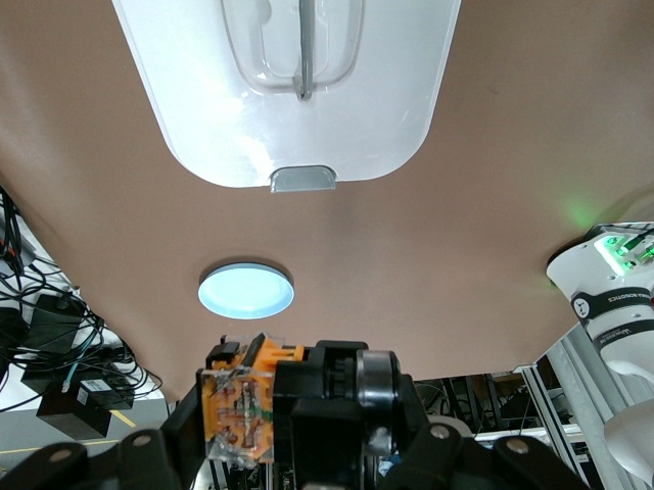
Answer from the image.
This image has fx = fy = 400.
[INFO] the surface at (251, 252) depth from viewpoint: 71.5 cm
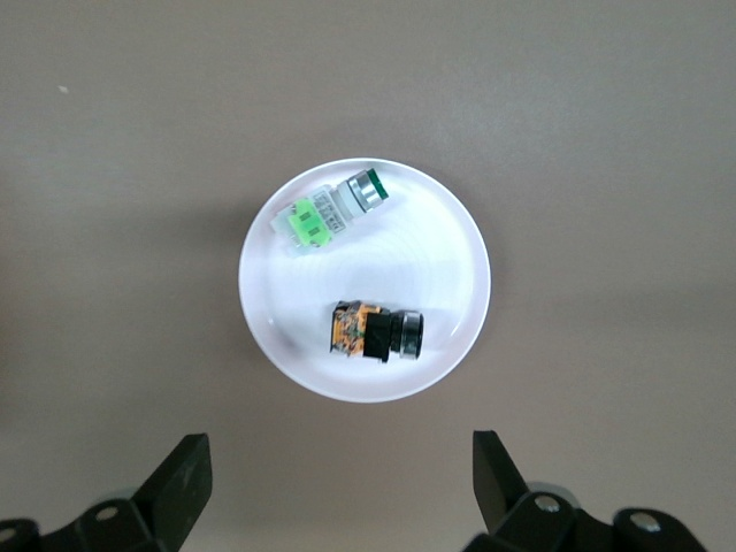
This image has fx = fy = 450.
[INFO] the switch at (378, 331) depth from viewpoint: 32.5 cm
